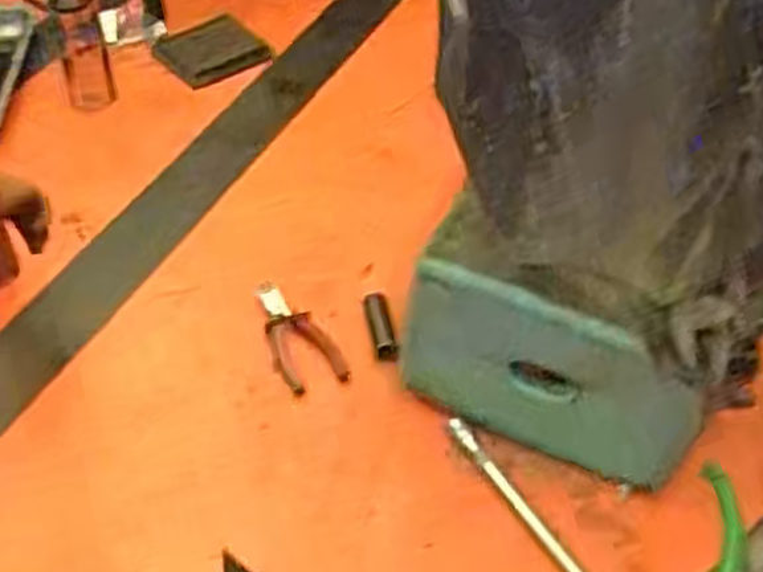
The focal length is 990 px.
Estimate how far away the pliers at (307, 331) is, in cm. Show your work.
Edges: (279, 288), (338, 381)
Physical size across the line of sight ≈ 11.6 cm
Apparent size = √((338 − 279)² + (381 − 288)²) = 110 px
Distance from the camera = focal length × physical size / apparent size = 990 × 11.6 / 110 = 104.4 cm
